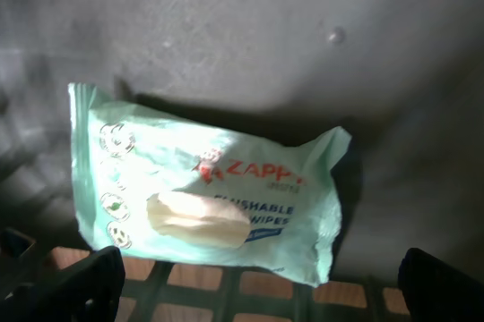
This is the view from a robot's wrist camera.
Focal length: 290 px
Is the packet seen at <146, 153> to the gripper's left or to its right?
Left, no doubt.

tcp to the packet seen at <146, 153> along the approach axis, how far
0.034 meters forward.

